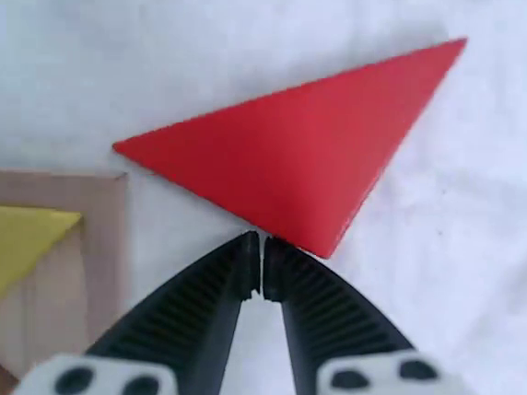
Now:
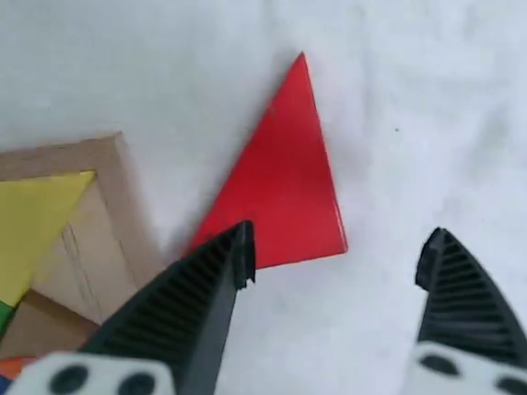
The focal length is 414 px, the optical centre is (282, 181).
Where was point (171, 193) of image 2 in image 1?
[165, 256]
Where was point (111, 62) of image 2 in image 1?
[136, 97]
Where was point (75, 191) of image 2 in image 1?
[53, 232]
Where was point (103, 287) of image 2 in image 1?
[53, 351]
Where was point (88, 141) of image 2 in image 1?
[85, 177]
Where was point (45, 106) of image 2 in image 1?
[46, 128]
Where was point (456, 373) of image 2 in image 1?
on the gripper
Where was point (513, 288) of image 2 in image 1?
out of view
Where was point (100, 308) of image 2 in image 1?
hidden
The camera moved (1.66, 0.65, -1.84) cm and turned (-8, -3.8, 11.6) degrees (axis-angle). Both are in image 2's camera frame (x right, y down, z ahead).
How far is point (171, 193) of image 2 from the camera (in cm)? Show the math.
Match in image 1: (165, 256)
Lens distortion: small
Without the rotation = (165, 256) rotated by (8, 3.8, -11.6) degrees = (207, 216)
Shift in x = 207 - 171 = 36 px
Pixels from centre = 207 - 282 = -75 px
Depth = (focal length × move right - pixels from centre × move ahead) / shift = (414 × 1.66 - (-75) × (-1.84)) / 36 = (687.24 - 138) / 36 = 549.24 / 36 = 15.3 cm
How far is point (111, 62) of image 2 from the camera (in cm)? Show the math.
Match in image 1: (136, 97)
Lens distortion: small
Without the rotation = (136, 97) rotated by (8, 3.8, -11.6) degrees = (142, 67)
Shift in x = 142 - 111 = 31 px
Pixels from centre = 142 - 282 = -140 px
Depth = (focal length × move right - pixels from centre × move ahead) / shift = (414 × 1.66 - (-140) × (-1.84)) / 31 = (687.24 - 257.6) / 31 = 429.64 / 31 = 13.9 cm
